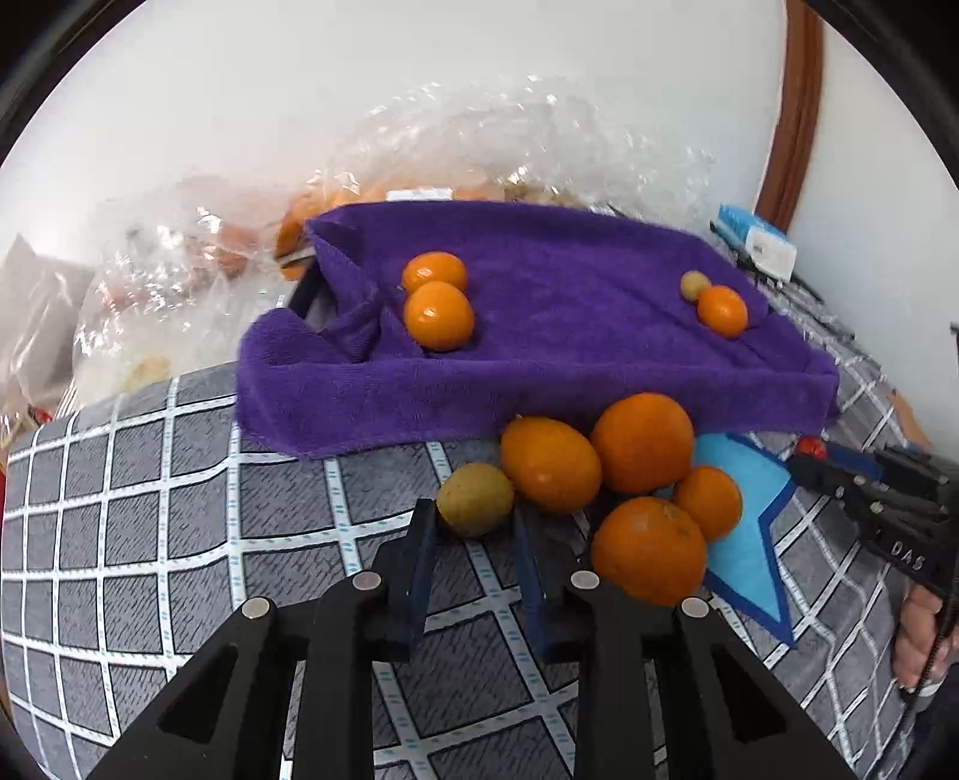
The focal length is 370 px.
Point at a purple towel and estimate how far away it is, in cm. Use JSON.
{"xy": [584, 320], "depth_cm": 20.6}
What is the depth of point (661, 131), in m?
0.342
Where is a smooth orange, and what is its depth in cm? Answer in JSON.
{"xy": [651, 548], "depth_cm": 9.4}
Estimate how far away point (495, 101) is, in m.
0.275
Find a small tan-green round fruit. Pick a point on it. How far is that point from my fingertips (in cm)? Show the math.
Where the fingertips would meet: at (473, 511), depth ≈ 13.1 cm
Small tan-green round fruit: at (474, 499), depth ≈ 11.1 cm
Ahead = object depth - fingertip depth = 11.1 - 13.1 = -2.0 cm
Right of the fingertips ≈ 0.0 cm
Down from the fingertips ≈ -0.9 cm
Straight-line distance = √(ahead² + right² + down²) = √((-2.0)² + 0.0² + (-0.9)²) = 2.2 cm
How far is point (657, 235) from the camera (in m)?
0.276
